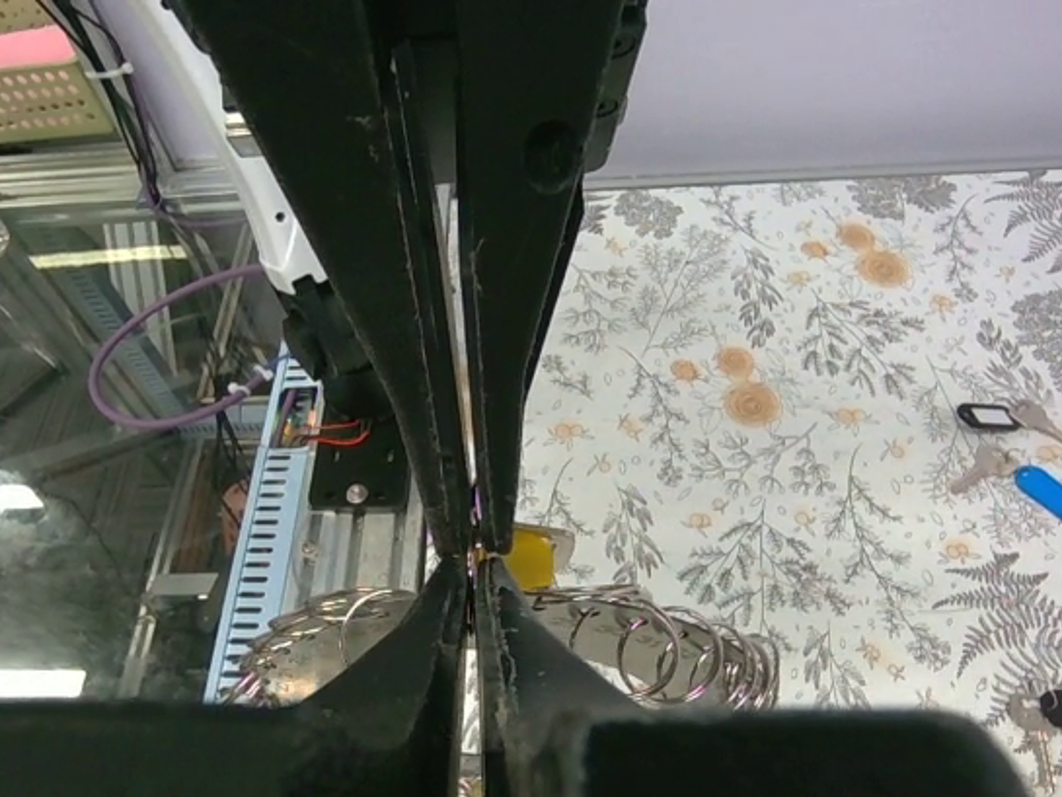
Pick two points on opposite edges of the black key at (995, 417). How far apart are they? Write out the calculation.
True span ≈ 4.2 cm
Edges: (959, 417), (1016, 417)
Span in pixels = 1016 - 959 = 57 px
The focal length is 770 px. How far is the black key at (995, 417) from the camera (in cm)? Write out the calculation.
Depth = focal length · true span / span in pixels = 770 · 4.2 / 57 = 56.7 cm
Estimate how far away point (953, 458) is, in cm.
51.9
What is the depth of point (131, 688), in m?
0.487
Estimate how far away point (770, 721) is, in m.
0.034
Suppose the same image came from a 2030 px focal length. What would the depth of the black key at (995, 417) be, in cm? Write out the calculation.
Depth = focal length · true span / span in pixels = 2030 · 4.2 / 57 = 149.6 cm
